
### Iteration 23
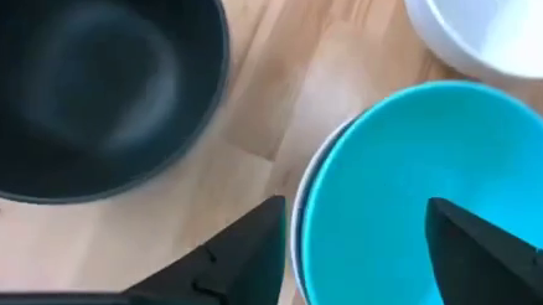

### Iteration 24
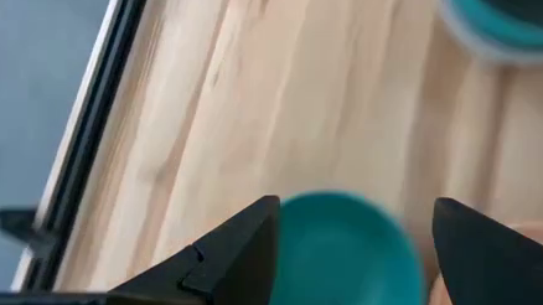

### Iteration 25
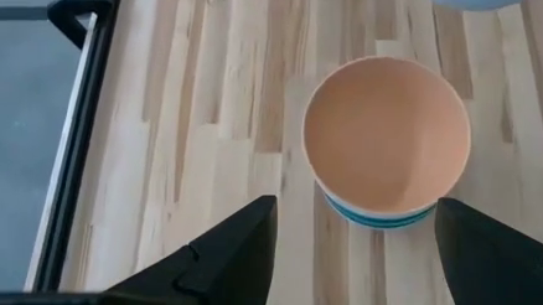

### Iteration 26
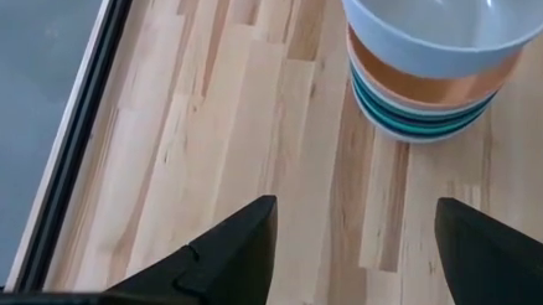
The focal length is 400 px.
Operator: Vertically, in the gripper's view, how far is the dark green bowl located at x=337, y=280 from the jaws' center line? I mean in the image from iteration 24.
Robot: Looks like 18.7 cm down.
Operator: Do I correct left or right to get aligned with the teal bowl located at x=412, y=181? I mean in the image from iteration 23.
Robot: The teal bowl located at x=412, y=181? right.
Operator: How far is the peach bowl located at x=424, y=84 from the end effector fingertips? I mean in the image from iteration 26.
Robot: Close to 21.4 cm.
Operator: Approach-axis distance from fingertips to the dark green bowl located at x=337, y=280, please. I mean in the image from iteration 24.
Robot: Roughly 21.0 cm.
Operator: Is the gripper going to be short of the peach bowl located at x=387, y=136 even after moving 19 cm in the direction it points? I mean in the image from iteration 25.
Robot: yep
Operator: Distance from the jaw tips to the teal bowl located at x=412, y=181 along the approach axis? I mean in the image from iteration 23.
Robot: About 12.5 cm, forward only.
